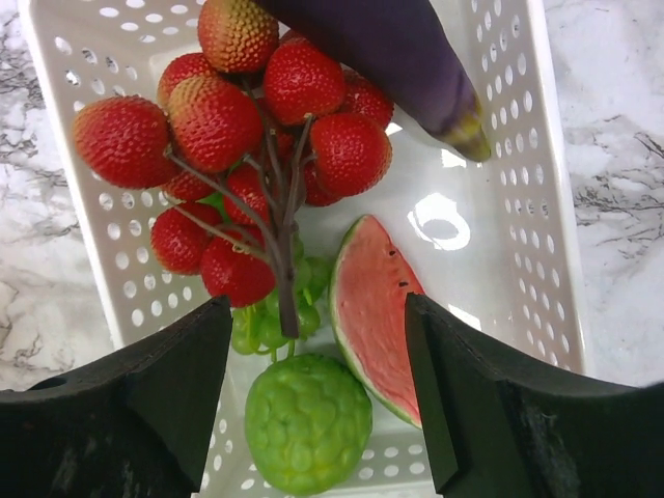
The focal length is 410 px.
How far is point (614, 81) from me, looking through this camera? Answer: 8.7in
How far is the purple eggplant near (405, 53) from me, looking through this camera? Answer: 6.6in
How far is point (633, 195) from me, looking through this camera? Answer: 8.9in
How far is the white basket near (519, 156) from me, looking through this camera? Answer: 7.3in
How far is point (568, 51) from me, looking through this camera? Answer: 8.7in
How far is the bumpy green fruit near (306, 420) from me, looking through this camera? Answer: 8.1in
